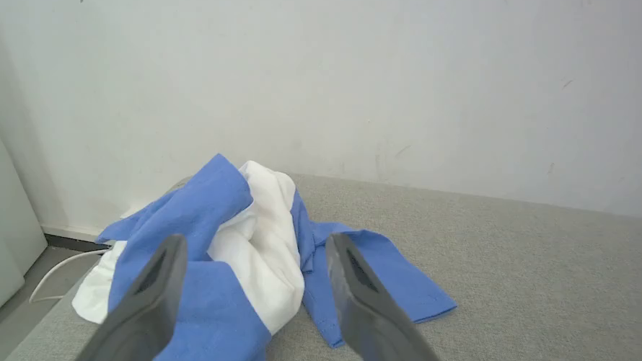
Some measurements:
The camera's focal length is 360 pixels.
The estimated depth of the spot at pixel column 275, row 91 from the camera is 24 in.
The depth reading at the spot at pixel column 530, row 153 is 24 in.
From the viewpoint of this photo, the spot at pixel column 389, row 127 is 24 in away.
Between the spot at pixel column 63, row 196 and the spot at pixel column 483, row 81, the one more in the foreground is the spot at pixel column 483, row 81.
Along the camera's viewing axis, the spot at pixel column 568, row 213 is 17 in out.
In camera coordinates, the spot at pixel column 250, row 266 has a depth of 9 in.
